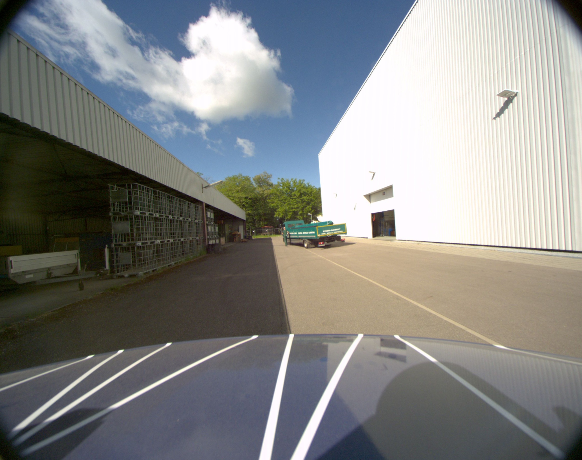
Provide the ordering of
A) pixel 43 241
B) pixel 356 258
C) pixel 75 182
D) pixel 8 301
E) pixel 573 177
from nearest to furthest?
1. pixel 8 301
2. pixel 573 177
3. pixel 356 258
4. pixel 75 182
5. pixel 43 241

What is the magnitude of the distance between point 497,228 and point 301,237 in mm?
11860

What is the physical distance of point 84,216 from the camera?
21083 mm

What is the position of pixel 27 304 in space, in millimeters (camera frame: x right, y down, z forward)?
(-6926, 1895, 5346)

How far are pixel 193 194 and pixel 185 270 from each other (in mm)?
5768

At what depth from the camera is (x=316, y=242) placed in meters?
16.8

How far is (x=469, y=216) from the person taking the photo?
9.79 m

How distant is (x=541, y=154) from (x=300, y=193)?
47.0 metres

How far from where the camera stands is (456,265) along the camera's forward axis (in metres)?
7.24

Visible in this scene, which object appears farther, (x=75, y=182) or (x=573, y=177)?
(x=75, y=182)

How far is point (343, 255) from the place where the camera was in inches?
476

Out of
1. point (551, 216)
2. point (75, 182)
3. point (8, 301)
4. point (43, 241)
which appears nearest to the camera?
point (8, 301)

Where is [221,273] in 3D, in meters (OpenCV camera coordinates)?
(-2.97, 1.72, 8.59)

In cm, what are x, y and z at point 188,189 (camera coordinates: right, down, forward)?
(-629, -261, 1244)

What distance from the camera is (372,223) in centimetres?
2340

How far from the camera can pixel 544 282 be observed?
485 cm

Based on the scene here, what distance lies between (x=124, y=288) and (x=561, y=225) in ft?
46.9

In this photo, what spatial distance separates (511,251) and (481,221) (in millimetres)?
1575

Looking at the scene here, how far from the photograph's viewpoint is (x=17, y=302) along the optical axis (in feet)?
18.4

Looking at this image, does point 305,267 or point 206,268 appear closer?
point 305,267

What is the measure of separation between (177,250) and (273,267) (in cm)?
547

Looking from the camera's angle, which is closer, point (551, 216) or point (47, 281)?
point (47, 281)

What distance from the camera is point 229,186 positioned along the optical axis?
49184mm
